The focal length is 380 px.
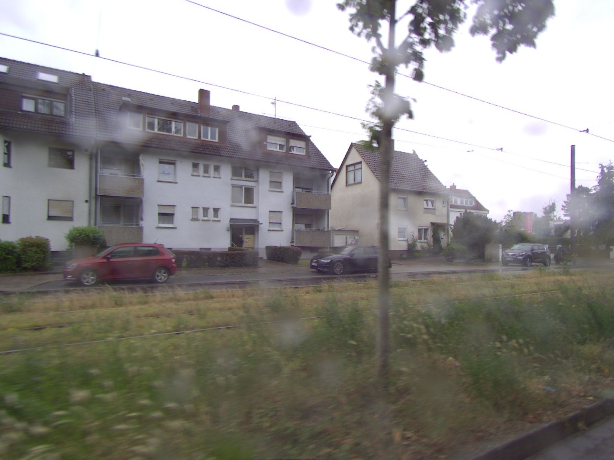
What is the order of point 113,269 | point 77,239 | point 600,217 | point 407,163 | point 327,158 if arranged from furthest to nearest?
point 600,217 > point 407,163 > point 327,158 > point 77,239 > point 113,269

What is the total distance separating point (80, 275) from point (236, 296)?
7.21 metres

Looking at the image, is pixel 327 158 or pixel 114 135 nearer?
pixel 114 135

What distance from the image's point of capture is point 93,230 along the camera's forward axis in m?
16.7

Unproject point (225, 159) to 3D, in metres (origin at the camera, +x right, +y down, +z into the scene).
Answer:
(-5.56, -4.59, 25.36)

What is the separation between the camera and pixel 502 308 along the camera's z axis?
4912 mm

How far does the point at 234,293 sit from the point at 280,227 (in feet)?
56.9

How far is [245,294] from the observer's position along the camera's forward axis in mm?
9726

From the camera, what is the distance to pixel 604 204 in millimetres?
46807

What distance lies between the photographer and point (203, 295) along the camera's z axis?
9.35 metres

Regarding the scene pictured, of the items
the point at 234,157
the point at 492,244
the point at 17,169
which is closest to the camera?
the point at 17,169

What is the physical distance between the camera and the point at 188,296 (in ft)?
30.0

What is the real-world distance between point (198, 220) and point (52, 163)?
27.8 ft

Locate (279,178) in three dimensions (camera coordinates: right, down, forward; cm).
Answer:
(-204, -364, 2777)

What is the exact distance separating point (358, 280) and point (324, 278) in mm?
1430

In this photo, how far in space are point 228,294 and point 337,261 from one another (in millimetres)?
9876

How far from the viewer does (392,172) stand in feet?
117

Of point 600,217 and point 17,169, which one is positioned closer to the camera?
point 17,169

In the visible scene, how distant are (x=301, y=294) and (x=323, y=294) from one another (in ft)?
2.72

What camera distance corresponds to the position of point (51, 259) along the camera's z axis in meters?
18.6

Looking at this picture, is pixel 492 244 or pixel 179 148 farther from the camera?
pixel 492 244

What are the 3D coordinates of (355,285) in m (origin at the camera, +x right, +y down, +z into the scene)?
(1.59, 1.76, 12.48)

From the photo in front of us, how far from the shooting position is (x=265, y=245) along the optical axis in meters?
25.6
